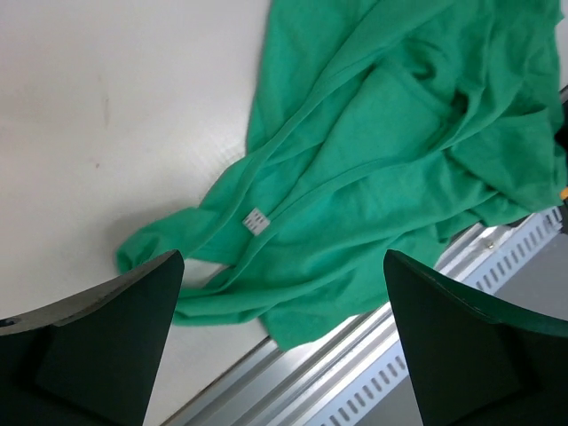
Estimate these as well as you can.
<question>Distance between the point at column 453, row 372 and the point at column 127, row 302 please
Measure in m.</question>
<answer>approx 0.091 m</answer>
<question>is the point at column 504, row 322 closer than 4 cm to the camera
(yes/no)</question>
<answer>No.</answer>
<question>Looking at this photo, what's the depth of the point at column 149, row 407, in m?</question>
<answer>That's 0.289 m.</answer>
